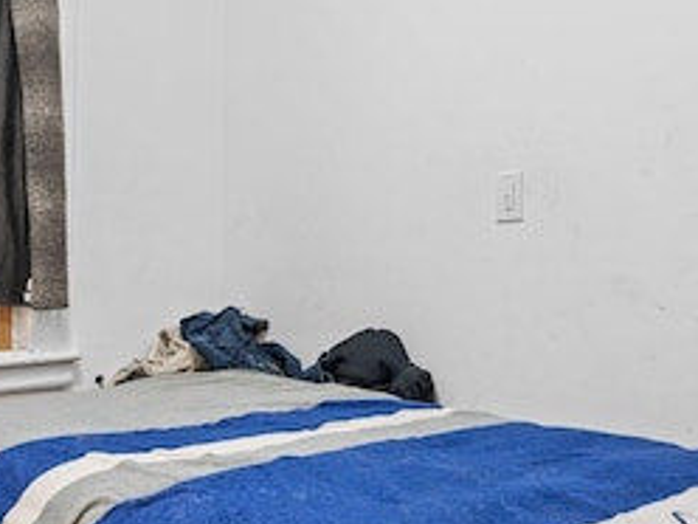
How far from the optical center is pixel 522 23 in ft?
6.49

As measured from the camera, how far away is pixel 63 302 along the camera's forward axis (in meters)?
2.45

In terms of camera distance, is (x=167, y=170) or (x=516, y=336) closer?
(x=516, y=336)

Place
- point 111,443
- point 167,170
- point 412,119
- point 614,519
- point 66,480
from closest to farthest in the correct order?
1. point 614,519
2. point 66,480
3. point 111,443
4. point 412,119
5. point 167,170

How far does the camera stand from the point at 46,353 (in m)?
2.50

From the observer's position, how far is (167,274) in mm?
2816

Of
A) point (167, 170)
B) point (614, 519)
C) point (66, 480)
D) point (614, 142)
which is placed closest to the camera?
point (614, 519)

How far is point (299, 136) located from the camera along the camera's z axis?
2.65m

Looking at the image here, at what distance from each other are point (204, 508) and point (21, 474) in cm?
41

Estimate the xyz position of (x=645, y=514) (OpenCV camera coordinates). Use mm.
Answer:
(405, 344, 1026)

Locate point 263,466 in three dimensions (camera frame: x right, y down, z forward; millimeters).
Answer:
(-144, 347, 1288)

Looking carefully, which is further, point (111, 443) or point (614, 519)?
point (111, 443)

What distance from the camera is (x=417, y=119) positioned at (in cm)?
225

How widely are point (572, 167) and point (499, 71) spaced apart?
0.35 metres

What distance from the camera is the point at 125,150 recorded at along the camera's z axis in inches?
106

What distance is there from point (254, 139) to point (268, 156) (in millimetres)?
111

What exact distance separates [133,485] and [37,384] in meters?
1.50

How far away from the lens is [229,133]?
2.95 metres

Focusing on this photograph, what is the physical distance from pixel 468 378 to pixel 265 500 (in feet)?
3.61

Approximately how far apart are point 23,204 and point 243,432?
1.31 m

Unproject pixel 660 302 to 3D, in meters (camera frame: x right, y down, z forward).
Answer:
(0.70, 0.09, 1.69)

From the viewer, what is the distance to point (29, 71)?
242cm

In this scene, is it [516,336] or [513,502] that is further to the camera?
[516,336]
